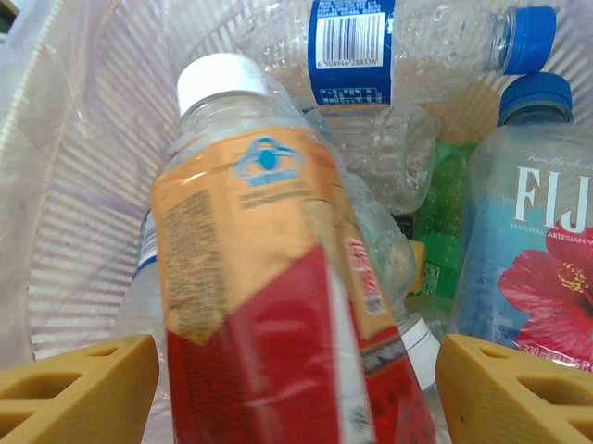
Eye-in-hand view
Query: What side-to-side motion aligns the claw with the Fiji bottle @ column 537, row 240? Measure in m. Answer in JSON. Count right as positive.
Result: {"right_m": 0.090}
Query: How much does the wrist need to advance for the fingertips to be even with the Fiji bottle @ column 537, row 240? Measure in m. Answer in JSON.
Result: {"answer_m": 0.051}
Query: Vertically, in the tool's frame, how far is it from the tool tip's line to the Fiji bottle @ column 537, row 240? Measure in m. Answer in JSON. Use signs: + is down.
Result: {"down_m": -0.004}
